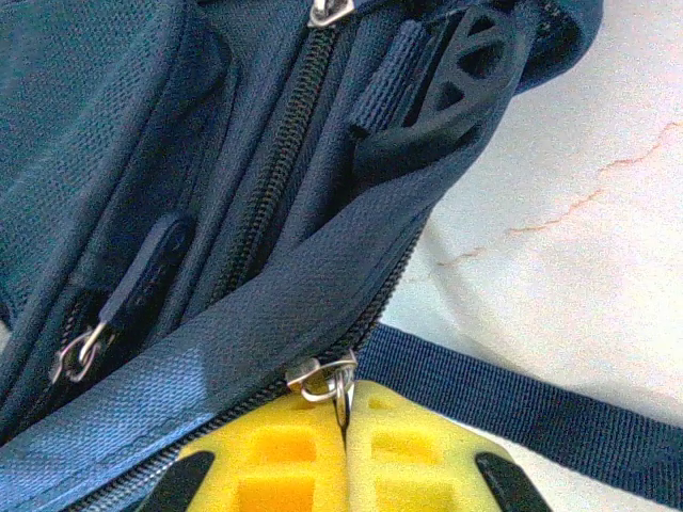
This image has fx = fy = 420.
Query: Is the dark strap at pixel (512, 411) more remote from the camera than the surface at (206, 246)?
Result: yes
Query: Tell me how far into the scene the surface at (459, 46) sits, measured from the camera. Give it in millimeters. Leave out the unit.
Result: 84
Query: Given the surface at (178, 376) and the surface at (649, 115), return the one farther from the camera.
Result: surface at (649, 115)
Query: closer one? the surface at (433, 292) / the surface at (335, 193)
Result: surface at (335, 193)
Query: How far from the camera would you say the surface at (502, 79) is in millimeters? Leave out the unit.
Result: 79
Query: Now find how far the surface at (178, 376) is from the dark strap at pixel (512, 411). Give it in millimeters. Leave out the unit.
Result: 115
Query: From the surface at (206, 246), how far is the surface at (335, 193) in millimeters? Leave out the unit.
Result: 32
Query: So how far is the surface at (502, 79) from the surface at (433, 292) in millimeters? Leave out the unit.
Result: 94
